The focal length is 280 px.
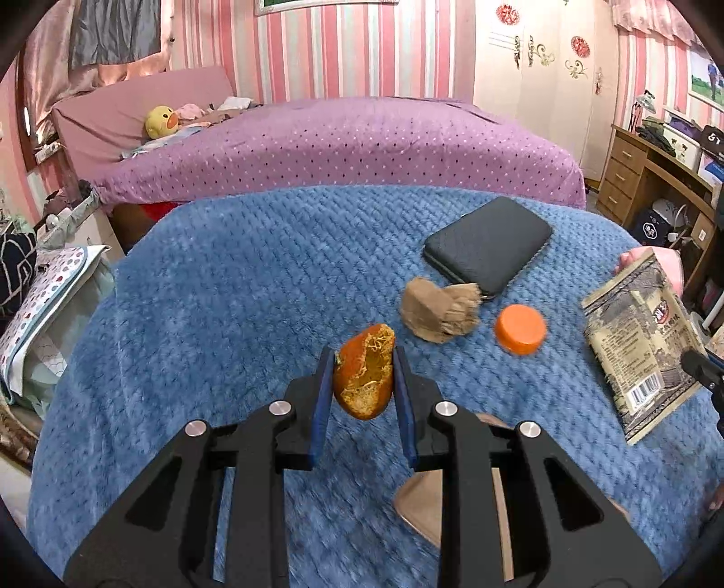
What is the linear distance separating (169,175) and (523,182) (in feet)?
4.11

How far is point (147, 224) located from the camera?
2.961 feet

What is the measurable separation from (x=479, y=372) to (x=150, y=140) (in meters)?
1.90

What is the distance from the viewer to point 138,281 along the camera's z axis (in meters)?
0.22

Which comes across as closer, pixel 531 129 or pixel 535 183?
pixel 535 183

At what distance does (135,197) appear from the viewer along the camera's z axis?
818 millimetres

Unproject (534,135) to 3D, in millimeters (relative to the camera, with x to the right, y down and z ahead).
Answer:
(746, -659, 909)

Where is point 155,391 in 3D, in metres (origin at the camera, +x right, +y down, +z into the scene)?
(-0.143, 0.071, 0.145)

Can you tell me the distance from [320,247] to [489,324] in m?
0.16

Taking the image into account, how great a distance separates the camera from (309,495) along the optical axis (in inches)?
4.43

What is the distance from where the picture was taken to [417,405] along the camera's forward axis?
0.08m

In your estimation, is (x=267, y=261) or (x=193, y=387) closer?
(x=193, y=387)

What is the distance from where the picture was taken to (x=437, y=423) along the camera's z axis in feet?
0.23

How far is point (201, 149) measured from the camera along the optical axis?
2.682ft

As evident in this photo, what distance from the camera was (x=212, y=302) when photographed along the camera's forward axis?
0.20 meters

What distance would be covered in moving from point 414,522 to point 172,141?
5.353ft

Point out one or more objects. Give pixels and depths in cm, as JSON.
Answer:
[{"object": "blue blanket", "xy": [226, 290], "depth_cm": 21.5}, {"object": "black phone", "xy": [489, 244], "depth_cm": 23.5}, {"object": "orange peel", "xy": [363, 378], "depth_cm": 10.2}]

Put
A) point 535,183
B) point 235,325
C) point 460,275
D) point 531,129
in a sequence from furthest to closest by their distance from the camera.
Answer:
point 531,129 > point 535,183 > point 460,275 > point 235,325
